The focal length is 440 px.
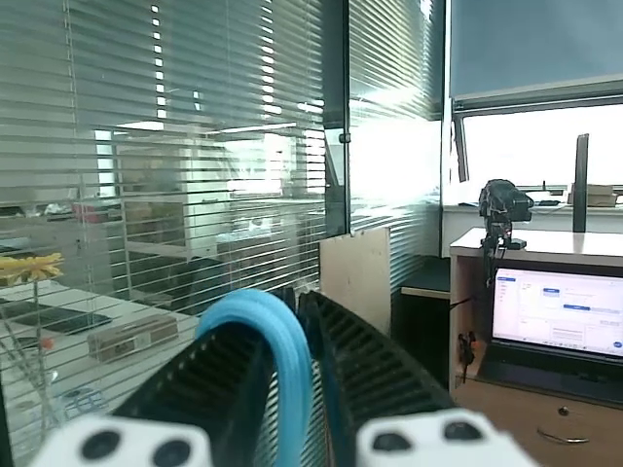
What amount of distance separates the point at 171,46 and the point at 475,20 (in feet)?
6.503

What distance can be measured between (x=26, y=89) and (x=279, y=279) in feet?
2.315

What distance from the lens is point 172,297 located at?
34.62 inches

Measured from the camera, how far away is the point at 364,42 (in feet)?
4.955

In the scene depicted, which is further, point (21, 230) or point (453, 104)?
point (453, 104)

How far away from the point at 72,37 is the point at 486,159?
213.4 cm

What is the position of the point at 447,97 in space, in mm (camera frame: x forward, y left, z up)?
(2335, -670, 723)

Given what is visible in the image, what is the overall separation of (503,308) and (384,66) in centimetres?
97.3

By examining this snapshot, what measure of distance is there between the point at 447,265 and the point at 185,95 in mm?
1687

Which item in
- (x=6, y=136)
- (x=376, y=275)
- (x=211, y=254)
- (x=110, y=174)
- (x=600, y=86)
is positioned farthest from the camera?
(x=600, y=86)

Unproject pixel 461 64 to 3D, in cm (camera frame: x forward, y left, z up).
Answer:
(236.1, -75.5, 90.7)

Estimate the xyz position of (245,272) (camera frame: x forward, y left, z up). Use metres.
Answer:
(1.058, 0.182, -0.095)

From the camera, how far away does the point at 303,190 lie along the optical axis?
1235mm

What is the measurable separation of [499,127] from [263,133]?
5.534ft

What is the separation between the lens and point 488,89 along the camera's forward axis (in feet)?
7.587

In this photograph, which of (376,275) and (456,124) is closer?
(376,275)

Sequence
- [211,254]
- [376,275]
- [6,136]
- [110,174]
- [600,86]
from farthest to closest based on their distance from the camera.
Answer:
[600,86], [376,275], [211,254], [110,174], [6,136]

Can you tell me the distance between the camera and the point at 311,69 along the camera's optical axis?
1251 millimetres

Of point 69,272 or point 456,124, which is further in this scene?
point 456,124

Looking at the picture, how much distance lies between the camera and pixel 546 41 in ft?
7.116

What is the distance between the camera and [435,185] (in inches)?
88.20

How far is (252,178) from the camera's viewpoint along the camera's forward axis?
105.7 cm

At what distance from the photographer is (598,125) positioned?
212.0 centimetres
